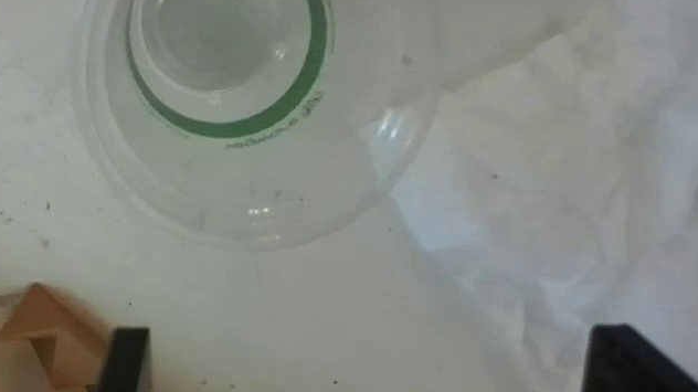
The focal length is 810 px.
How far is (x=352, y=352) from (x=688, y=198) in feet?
0.494

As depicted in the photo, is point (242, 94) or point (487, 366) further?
point (487, 366)

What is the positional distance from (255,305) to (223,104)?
9.0 centimetres

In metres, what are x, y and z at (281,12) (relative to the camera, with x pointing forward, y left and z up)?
(0.308, 0.026, 0.069)

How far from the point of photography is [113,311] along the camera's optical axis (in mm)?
330

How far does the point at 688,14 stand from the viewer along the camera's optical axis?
1.104 feet

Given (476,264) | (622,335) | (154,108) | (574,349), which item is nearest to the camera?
(622,335)

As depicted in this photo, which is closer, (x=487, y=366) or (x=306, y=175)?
(x=306, y=175)

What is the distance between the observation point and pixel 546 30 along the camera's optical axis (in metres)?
0.339

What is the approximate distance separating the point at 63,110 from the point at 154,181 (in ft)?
0.147

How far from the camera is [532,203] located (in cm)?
34.4

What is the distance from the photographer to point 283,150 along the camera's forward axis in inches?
12.89

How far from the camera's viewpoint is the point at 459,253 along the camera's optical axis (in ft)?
1.176

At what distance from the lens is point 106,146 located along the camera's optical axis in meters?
0.307

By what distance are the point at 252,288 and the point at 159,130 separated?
8.0 cm

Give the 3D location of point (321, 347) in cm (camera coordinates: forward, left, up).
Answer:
(36.3, 1.2, -6.8)

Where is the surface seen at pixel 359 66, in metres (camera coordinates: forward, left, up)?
(0.324, -0.003, 0.050)

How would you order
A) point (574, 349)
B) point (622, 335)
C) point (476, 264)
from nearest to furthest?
point (622, 335) → point (476, 264) → point (574, 349)

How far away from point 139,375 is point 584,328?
0.963 ft

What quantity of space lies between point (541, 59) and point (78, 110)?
179 mm

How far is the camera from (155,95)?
1.003 feet

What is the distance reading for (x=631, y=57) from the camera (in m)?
0.340
